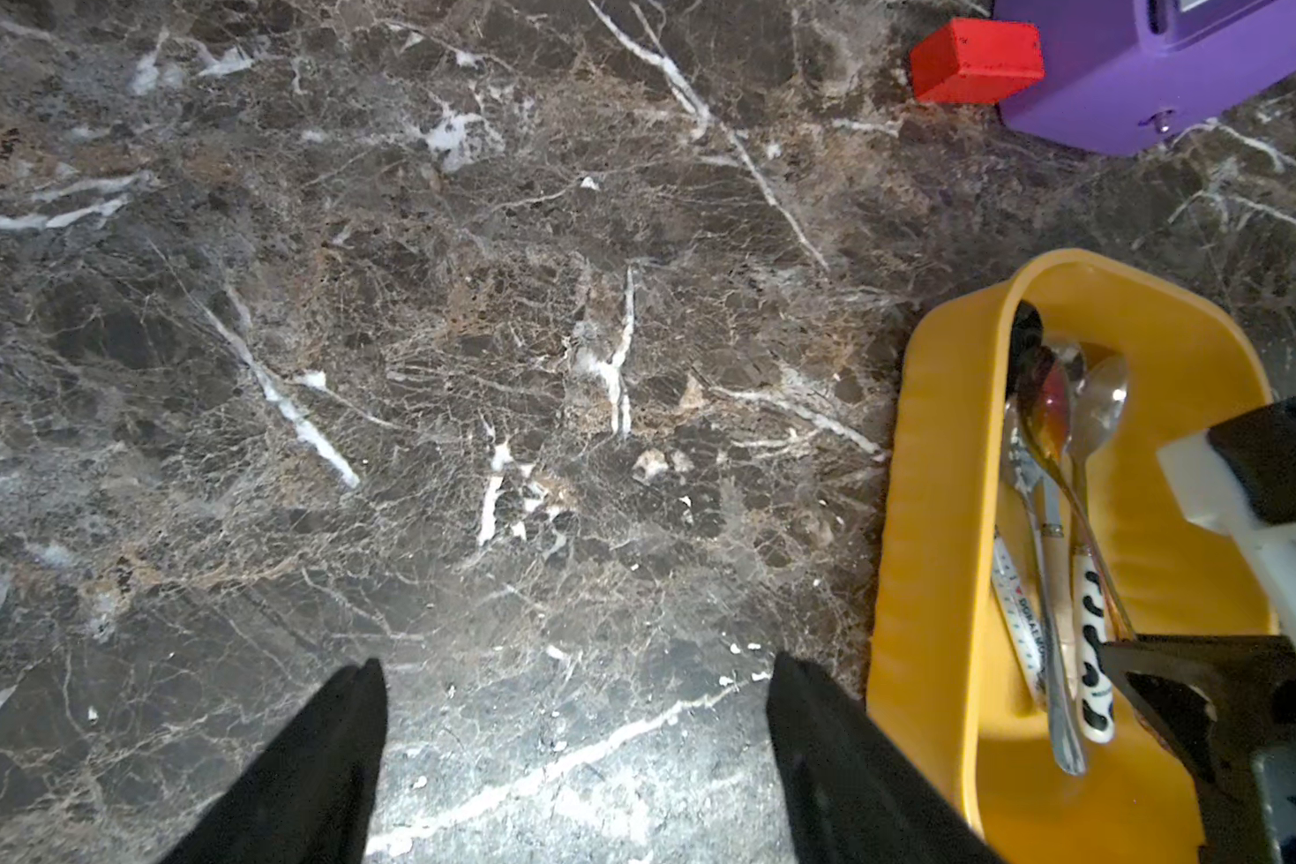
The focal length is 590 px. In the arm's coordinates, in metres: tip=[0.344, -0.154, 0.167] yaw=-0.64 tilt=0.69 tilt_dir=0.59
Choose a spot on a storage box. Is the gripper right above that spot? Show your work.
Storage box: pixel (928, 570)
Going straight down, the gripper lands at: (467, 551)
Gap right in the picture ≈ 0.187 m
Gap up in the picture ≈ -0.009 m
Picture right, in the arm's axes = (cos(yaw), sin(yaw)) = (cos(-0.64), sin(-0.64)) = (0.802, -0.597)
Picture up, in the arm's axes = (-sin(yaw), cos(yaw)) = (0.597, 0.802)
Move = gap right * picture right + gap up * picture up = 0.187 * (0.802, -0.597) + (-0.009) * (0.597, 0.802) = (0.145, -0.119) m
Goal = tip + move = (0.344, -0.154) + (0.145, -0.119) = (0.489, -0.273) m
Distance to move = sqrt(0.145^2 + (-0.119)^2) = 0.188 m
Lined up (within 0.02 m)? 0.188 >= 0.02, so no
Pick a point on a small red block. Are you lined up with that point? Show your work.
Small red block: pixel (977, 60)
Going straight down, the gripper lands at: (467, 551)
Gap right in the picture ≈ 0.251 m
Gap up in the picture ≈ 0.224 m
Picture right, in the arm's axes = (cos(yaw), sin(yaw)) = (cos(-0.64), sin(-0.64)) = (0.802, -0.597)
Picture up, in the arm's axes = (-sin(yaw), cos(yaw)) = (0.597, 0.802)
Move = gap right * picture right + gap up * picture up = 0.251 * (0.802, -0.597) + 0.224 * (0.597, 0.802) = (0.335, 0.030) m
Goal = tip + move = (0.344, -0.154) + (0.335, 0.030) = (0.679, -0.124) m
Distance to move = sqrt(0.335^2 + 0.030^2) = 0.336 m
Lined up (within 0.02 m)? 0.336 >= 0.02, so no
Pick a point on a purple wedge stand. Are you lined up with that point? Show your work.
Purple wedge stand: pixel (1202, 21)
Going straight down, the gripper lands at: (467, 551)
Gap right in the picture ≈ 0.323 m
Gap up in the picture ≈ 0.221 m
Picture right, in the arm's axes = (cos(yaw), sin(yaw)) = (cos(-0.64), sin(-0.64)) = (0.802, -0.597)
Picture up, in the arm's axes = (-sin(yaw), cos(yaw)) = (0.597, 0.802)
Move = gap right * picture right + gap up * picture up = 0.323 * (0.802, -0.597) + 0.221 * (0.597, 0.802) = (0.391, -0.016) m
Goal = tip + move = (0.344, -0.154) + (0.391, -0.016) = (0.735, -0.170) m
Distance to move = sqrt(0.391^2 + (-0.016)^2) = 0.391 m
Lined up (within 0.02 m)? 0.391 >= 0.02, so no
